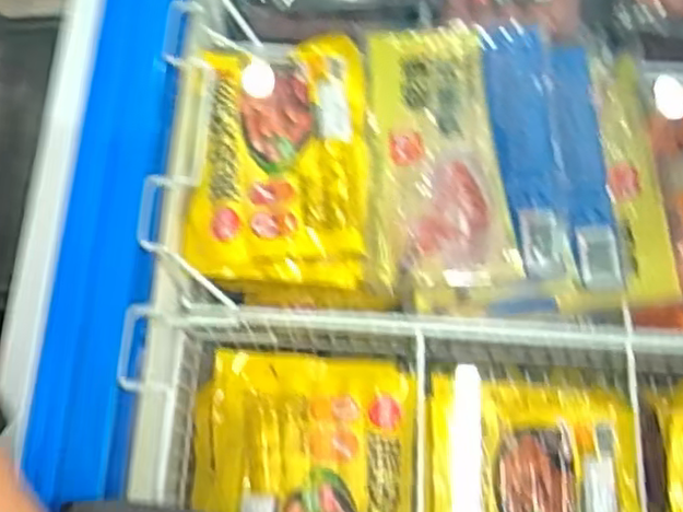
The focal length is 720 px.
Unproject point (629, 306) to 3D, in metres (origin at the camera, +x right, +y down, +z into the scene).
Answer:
(0.264, 0.046, 0.658)

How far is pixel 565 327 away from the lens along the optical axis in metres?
0.663

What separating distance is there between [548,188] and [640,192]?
0.108 metres

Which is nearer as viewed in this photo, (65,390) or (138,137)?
(65,390)

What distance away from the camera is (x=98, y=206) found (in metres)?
0.594

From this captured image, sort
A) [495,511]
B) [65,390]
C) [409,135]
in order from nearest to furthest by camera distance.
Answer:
1. [65,390]
2. [495,511]
3. [409,135]

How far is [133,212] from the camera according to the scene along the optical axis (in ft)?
1.921

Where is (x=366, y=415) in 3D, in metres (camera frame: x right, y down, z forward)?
(0.022, 0.138, 0.626)

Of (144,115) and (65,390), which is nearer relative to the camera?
(65,390)

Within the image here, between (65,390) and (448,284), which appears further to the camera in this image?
(448,284)

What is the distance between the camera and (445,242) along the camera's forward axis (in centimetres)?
65.2

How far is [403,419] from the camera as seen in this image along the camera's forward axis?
630 mm

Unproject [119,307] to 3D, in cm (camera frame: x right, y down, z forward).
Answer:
(-17.2, 4.0, 55.9)

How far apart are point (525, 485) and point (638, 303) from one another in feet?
0.648

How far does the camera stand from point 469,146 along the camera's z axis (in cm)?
69.1

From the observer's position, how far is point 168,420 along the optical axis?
21.08 inches

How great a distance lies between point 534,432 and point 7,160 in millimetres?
587

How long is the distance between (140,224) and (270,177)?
0.129 metres

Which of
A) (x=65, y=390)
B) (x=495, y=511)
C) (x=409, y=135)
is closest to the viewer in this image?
(x=65, y=390)

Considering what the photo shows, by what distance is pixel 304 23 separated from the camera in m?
0.755

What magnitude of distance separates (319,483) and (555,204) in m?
0.328

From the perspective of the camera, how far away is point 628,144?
2.385ft

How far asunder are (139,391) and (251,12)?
40.8 centimetres
